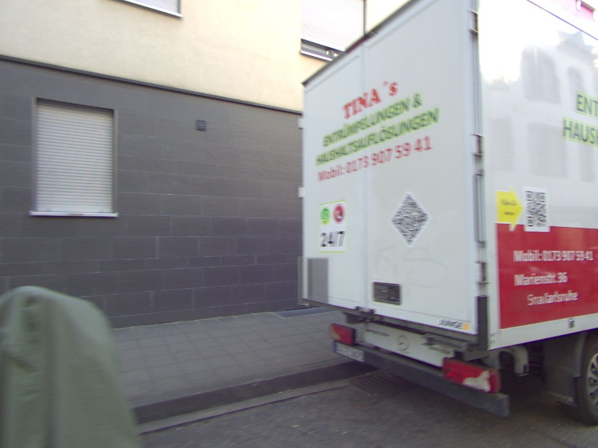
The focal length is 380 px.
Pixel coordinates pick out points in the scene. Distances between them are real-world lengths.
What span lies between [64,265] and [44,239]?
0.38 metres

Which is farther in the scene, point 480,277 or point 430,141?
point 430,141

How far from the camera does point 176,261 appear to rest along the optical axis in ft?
18.1

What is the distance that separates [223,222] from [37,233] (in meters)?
2.42

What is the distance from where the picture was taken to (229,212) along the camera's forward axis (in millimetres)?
5924

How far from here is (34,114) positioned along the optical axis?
4.69 m

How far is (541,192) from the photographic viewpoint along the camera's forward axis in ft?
8.52

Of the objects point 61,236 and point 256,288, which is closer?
point 61,236

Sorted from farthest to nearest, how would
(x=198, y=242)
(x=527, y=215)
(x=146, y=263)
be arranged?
(x=198, y=242), (x=146, y=263), (x=527, y=215)

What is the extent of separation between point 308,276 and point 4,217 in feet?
12.1

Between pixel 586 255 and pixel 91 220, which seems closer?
pixel 586 255

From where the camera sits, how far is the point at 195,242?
5660mm

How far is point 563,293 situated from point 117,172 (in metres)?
5.11

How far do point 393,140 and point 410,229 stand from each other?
0.68m

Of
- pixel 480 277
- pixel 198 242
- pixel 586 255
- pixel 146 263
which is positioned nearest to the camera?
pixel 480 277

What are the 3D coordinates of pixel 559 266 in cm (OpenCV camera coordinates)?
(187, 29, 271)

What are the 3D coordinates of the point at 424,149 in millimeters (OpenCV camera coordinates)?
(863, -495, 2606)

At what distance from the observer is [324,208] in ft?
12.2

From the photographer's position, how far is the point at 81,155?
4970mm

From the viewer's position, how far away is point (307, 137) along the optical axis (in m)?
3.97

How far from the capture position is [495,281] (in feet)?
7.61

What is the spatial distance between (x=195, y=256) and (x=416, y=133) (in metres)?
3.98

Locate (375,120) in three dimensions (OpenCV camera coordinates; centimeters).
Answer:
(62, -81, 308)
